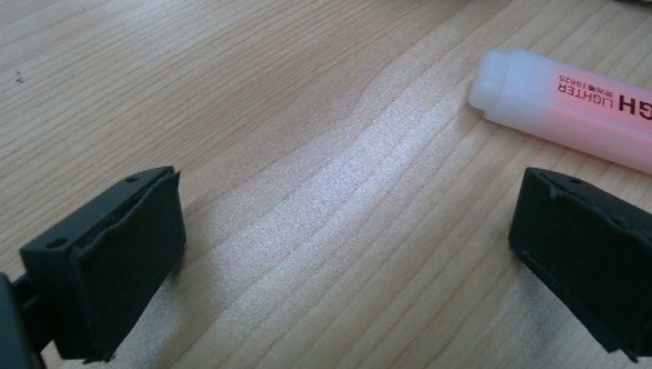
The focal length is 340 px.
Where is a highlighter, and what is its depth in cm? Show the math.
Position in the image: (569, 108)
Endpoints: (557, 142), (580, 69)
Apparent span = √((580 - 557)² + (142 - 69)²) = 77 px
True span ≈ 2.4 cm
Distance = focal length · true span / apparent span = 340 · 2.4 / 77 = 10.6 cm
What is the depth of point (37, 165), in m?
0.104
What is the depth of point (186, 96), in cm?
11.5
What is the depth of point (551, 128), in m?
0.102
